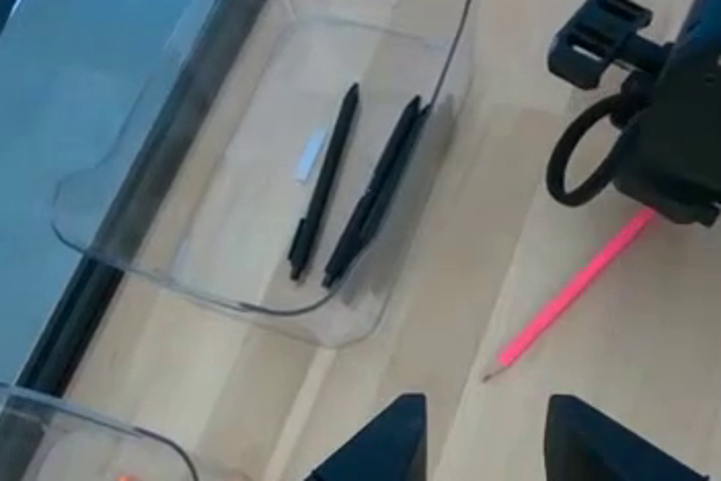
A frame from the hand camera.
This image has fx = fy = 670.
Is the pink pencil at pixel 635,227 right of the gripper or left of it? Confirmed: right.
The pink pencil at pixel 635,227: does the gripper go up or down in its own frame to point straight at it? The gripper should go down.
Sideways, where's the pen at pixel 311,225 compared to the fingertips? About 8.9 cm to the left.
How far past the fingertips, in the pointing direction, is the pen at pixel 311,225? About 33.3 cm.
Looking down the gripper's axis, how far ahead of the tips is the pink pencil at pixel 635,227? Something like 31.1 cm.
